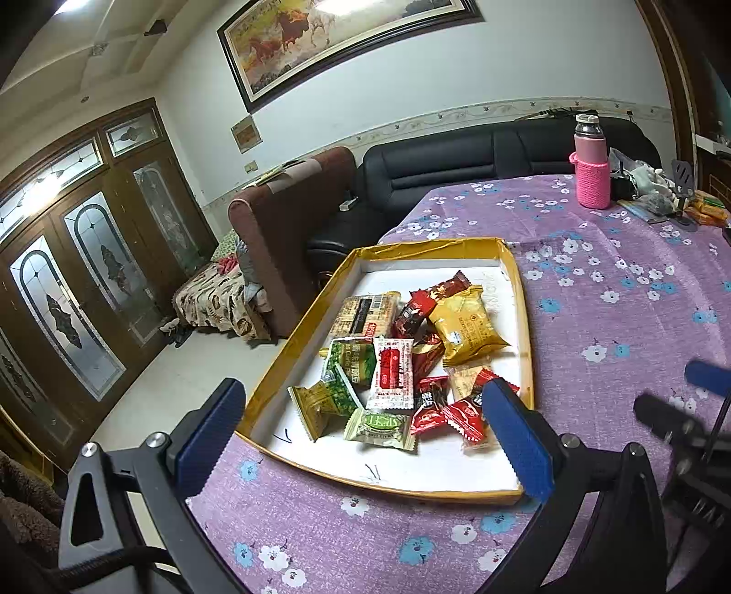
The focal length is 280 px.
**Question:** From this vantage point, how far off is point column 582, row 197 (inches)?
**Answer:** Around 15.5 inches.

**Question:** Which one is deeper in the image, point column 273, row 318 or point column 157, row 303?
**Answer:** Farther: point column 157, row 303

**Question:** How far is point column 508, row 283 from me, looking through this camera (inches)?
**Answer:** Close to 12.4 inches.

**Question:** Give the depth of point column 354, row 469 relative to the camera. Measure in inches.
**Answer:** It's 7.5 inches away.

**Question:** Is point column 418, row 522 more in the foreground than point column 520, row 376?
**Answer:** Yes

**Question:** Q: distance between point column 354, row 469 and point column 418, row 522 (inches)?
**Answer:** Roughly 2.7 inches in a straight line.

